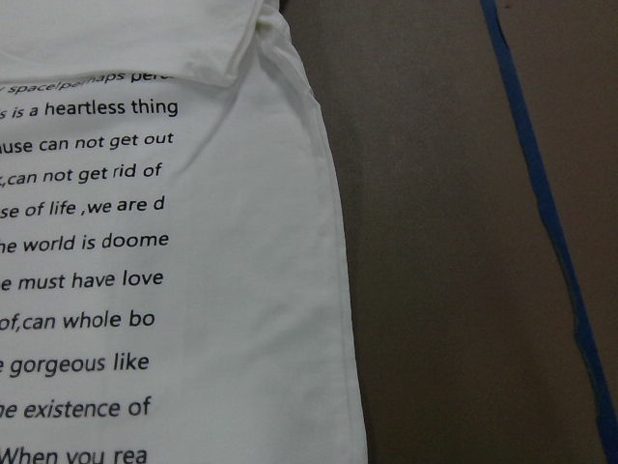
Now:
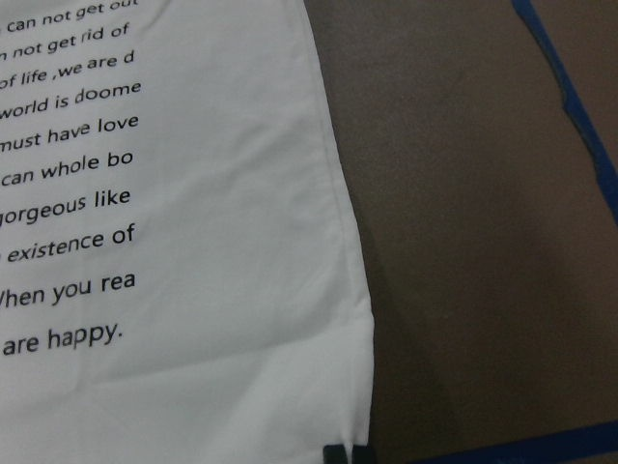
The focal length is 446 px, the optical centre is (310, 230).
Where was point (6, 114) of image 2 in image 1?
[31, 246]
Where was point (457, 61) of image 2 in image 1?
[478, 264]
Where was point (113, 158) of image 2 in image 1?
[135, 316]
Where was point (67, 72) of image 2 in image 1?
[96, 208]
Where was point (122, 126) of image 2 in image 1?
[146, 281]
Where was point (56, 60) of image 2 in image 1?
[86, 193]
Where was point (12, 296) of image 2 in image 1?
[25, 454]
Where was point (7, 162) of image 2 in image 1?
[29, 303]
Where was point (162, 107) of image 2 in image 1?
[188, 267]
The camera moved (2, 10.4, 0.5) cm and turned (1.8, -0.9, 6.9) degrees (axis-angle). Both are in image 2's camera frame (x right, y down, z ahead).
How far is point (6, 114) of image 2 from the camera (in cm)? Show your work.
In image 1: (31, 246)
Lens distortion: small
Without the rotation = (31, 246) rotated by (-1.8, 0.9, -6.9) degrees = (45, 293)
Parallax in y = 293 - 114 = 179 px
Pixels from centre = 293 - 230 = 63 px
Depth = (focal length * move down - pixels from centre * move ahead) / parallax = (446 * 10.4 - 63 * 0.5) / 179 = (4638.4 - 31.5) / 179 = 4606.9 / 179 = 25.7 cm
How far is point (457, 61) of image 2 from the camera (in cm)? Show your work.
In image 1: (478, 264)
Lens distortion: small
Without the rotation = (478, 264) rotated by (-1.8, 0.9, -6.9) degrees = (490, 257)
Parallax in y = 257 - 61 = 196 px
Pixels from centre = 257 - 230 = 27 px
Depth = (focal length * move down - pixels from centre * move ahead) / parallax = (446 * 10.4 - 27 * 0.5) / 196 = (4638.4 - 13.5) / 196 = 4624.9 / 196 = 23.6 cm
